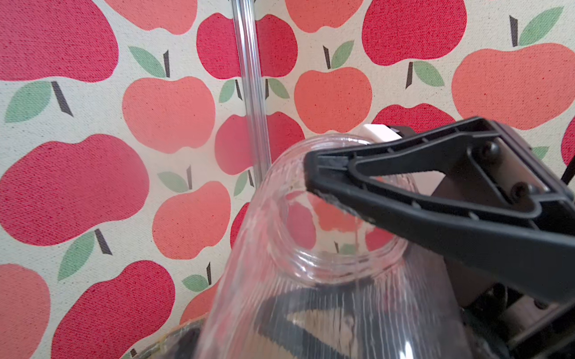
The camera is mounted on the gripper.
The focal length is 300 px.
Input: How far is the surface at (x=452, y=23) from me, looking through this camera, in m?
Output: 0.478 m
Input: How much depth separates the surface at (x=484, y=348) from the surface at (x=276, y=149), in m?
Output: 0.684 m
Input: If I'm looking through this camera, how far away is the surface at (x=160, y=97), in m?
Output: 0.577 m
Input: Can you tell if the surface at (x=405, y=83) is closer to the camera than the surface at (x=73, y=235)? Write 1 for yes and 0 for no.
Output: 0
